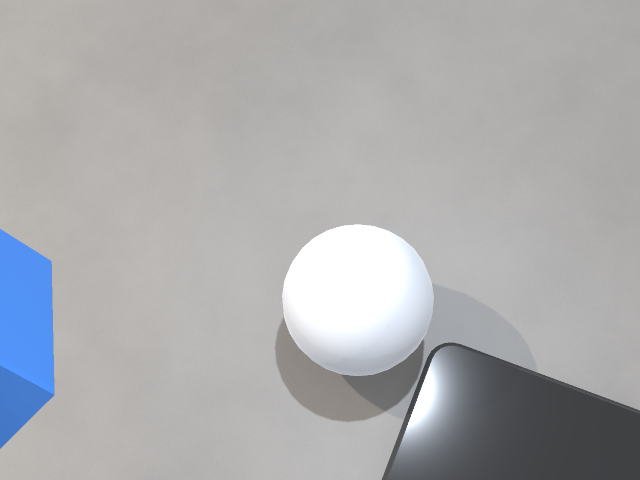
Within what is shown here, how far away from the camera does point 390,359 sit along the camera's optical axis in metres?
0.364

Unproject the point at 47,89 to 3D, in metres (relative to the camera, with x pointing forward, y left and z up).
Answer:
(0.456, 0.123, 0.068)

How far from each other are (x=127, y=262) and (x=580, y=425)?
0.628 feet

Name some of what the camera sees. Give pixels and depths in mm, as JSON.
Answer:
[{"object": "ball", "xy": [357, 300], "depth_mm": 352}]

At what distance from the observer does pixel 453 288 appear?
41.2cm

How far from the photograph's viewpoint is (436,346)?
0.402 m

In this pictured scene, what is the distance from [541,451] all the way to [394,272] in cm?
8.9

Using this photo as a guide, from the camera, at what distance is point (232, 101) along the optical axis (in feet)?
1.483

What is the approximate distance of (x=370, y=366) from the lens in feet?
1.194

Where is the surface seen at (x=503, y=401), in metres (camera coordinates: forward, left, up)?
(0.383, -0.070, -0.061)

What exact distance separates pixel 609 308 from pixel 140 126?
0.704ft

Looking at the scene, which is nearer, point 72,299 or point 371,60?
point 72,299

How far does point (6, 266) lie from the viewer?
26.3 centimetres

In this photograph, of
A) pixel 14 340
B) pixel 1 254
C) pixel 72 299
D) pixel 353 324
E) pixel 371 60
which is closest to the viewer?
pixel 14 340

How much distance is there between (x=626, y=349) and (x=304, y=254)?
0.136 m

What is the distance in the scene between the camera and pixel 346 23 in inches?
18.51

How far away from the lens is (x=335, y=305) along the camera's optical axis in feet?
1.157

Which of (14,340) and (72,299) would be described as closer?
(14,340)
